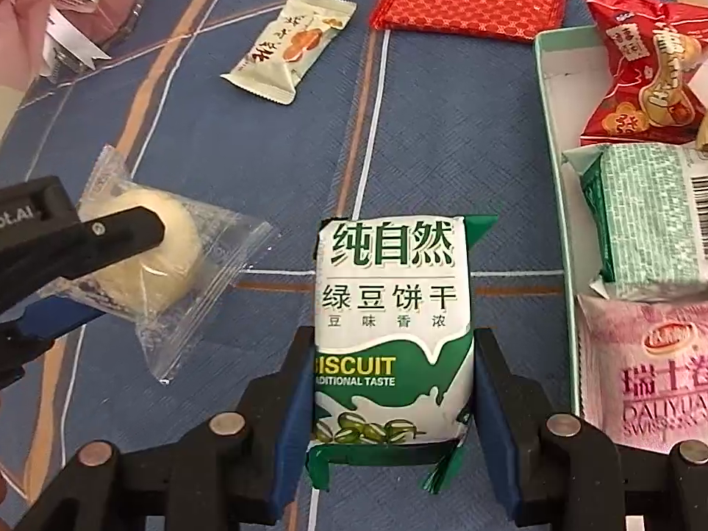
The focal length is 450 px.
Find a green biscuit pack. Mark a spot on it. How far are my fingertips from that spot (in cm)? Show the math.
Where the fingertips would meet: pixel (392, 345), depth ≈ 12.9 cm
Green biscuit pack: pixel (395, 340), depth ≈ 10.5 cm
Ahead = object depth - fingertip depth = 10.5 - 12.9 = -2.4 cm
Right of the fingertips ≈ 0.0 cm
Down from the fingertips ≈ -0.8 cm
Distance = sqrt(ahead^2 + right^2 + down^2) = sqrt((-2.4)^2 + 0.0^2 + (-0.8)^2) = 2.5 cm
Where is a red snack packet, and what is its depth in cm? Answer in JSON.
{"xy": [509, 9], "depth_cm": 24.1}
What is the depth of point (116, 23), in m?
0.439
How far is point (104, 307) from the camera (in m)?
0.175
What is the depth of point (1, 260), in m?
0.084
